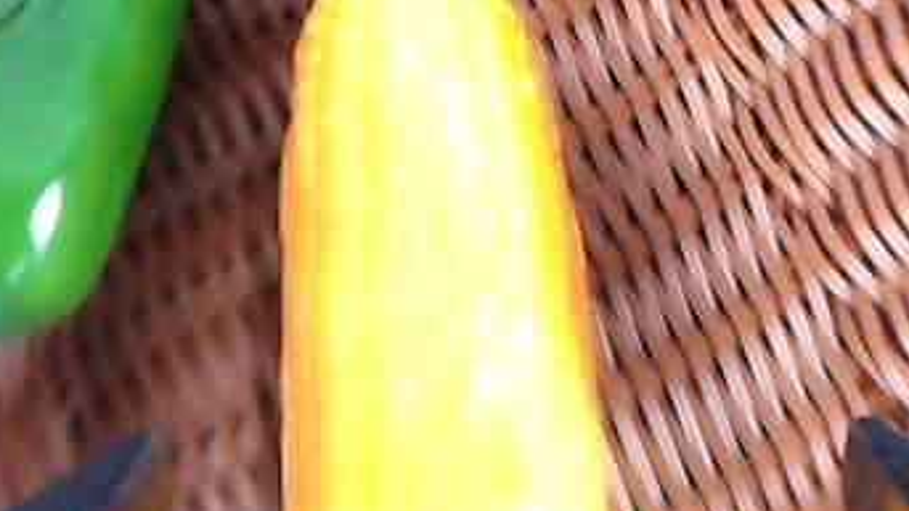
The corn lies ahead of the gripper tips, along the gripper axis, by 35 mm.
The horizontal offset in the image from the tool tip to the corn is 10 mm to the left.
